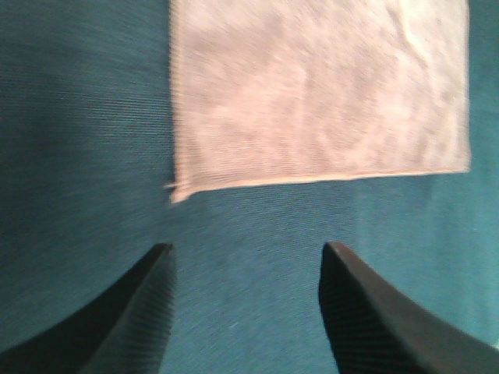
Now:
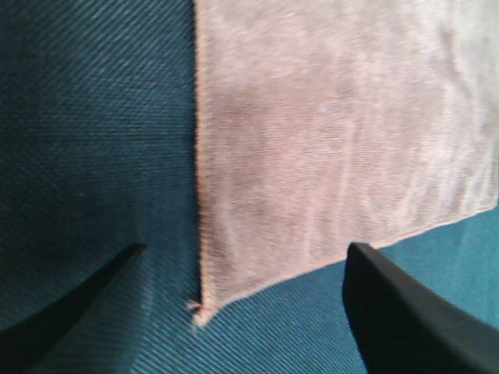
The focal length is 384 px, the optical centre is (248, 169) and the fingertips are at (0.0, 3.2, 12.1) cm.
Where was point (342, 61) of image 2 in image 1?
[293, 22]
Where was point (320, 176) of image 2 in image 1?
[278, 109]
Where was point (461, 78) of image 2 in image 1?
[413, 49]
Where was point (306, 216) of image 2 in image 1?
[266, 139]
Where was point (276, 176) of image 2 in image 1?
[238, 102]
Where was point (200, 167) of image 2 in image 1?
[174, 84]
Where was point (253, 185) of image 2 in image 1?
[219, 105]
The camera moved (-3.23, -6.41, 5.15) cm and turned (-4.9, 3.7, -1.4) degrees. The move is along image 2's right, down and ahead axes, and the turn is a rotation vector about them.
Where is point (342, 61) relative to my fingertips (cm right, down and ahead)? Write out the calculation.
Same point in image 1: (293, 22)
Lens distortion: small
With the camera's turn undone = (293, 22) rotated by (4.9, -3.7, 1.4) degrees = (273, -15)
Shift in y = -15 - 61 = -76 px
Pixels from centre = -15 - 169 = -184 px
Depth = (focal length * move down - pixels from centre * move ahead) / shift = (384 * (-6.41) - (-184) * 5.15) / (-76) = (-2461.44 - (-947.6)) / (-76) = -1513.84 / (-76) = 19.9 cm
Right of the camera = (x - centre x) * depth / focal length = (342 - 248) * 19.9 / 384 = 4.9 cm
Down from the camera = (y - centre y) * depth / focal length = (61 - 169) * 19.9 / 384 = -5.6 cm
From the fingertips = (right, down, depth) - fingertips = (4.9, -5.6, 19.9) - (0.0, 3.2, 12.1) = (4.9, -8.8, 7.8) cm
Is that point where the fingertips would close? no
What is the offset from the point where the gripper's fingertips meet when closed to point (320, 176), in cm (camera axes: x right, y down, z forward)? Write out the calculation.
Same point in image 1: (278, 109)
Lens distortion: small
With the camera's turn undone = (278, 109) rotated by (4.9, -3.7, 1.4) degrees = (255, 76)
Shift in y = 76 - 176 = -100 px
Pixels from centre = 76 - 169 = -93 px
Depth = (focal length * move down - pixels from centre * move ahead) / shift = (384 * (-6.41) - (-93) * 5.15) / (-100) = (-2461.44 - (-478.95)) / (-100) = -1982.49 / (-100) = 19.8 cm
Right of the camera = (x - centre x) * depth / focal length = (320 - 248) * 19.8 / 384 = 3.7 cm
Down from the camera = (y - centre y) * depth / focal length = (176 - 169) * 19.8 / 384 = 0.4 cm
From the fingertips = (right, down, depth) - fingertips = (3.7, 0.4, 19.8) - (0.0, 3.2, 12.1) = (3.7, -2.8, 7.7) cm
Is that point where the fingertips would close? no
